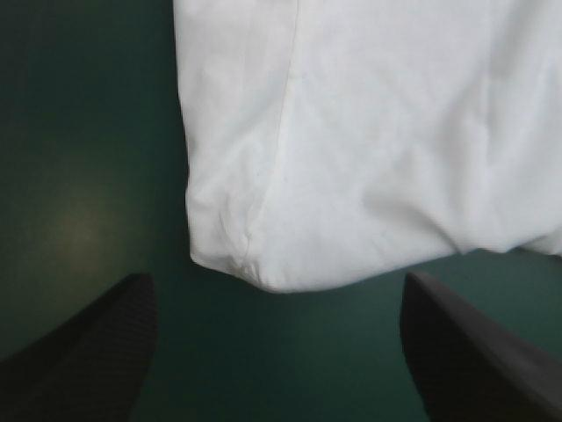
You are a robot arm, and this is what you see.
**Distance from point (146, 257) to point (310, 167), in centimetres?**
9.8 centimetres.

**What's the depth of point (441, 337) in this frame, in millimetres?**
95 millimetres.

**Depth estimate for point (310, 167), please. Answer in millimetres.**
223 millimetres.

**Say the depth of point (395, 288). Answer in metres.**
0.230 metres.

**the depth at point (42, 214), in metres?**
0.231 metres.

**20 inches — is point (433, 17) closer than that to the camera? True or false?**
True.

